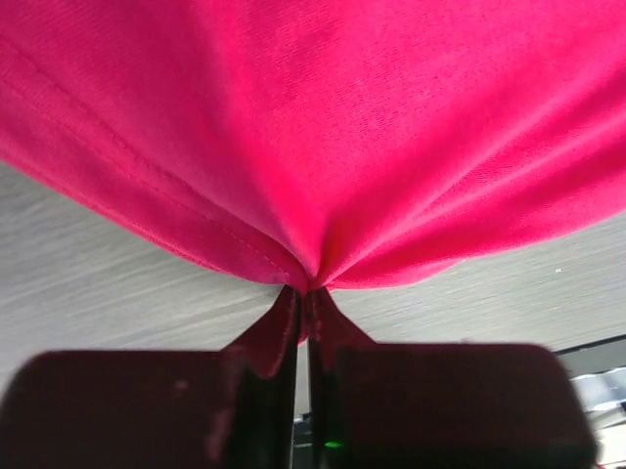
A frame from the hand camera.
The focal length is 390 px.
What depth would a depth sensor at the camera report for the spot at (433, 41)? Reply in plain English. It's roughly 3.2 inches from the lens.
depth of the spot at (590, 82)
Reply in plain English. About 3.7 inches.
Which is more close to camera, the spot at (394, 329) or the spot at (231, 30)? Reply in plain English. The spot at (231, 30) sits closer.
depth of the spot at (392, 308)
Reply in plain English. Around 7.5 inches.
The spot at (147, 241) is less than 8 inches from camera, true? Reply YES or NO. YES
